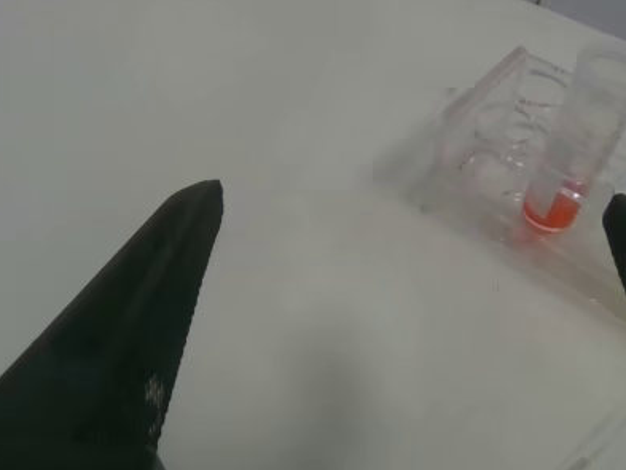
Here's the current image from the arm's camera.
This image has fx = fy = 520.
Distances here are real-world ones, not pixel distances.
Distance from pixel column 223, row 454 to pixel column 478, row 3? 41.1 cm
Give me the direct distance from pixel column 58, row 373 to pixel column 96, row 77. 37.5 cm
How far off is pixel column 478, row 3 from whoever took this picture? 44.2 cm
distance camera pixel column 223, row 454 23.8 cm
How far does pixel column 467, row 372 lie from the point of view of this shot? 24.9 cm
Now find how far pixel column 473, row 207 is from pixel column 583, row 15. 23.2 cm
Distance of pixel column 96, row 77 from the lens? 40.6 cm
Please report the distance between the lens and pixel column 473, row 207. 30.7 cm
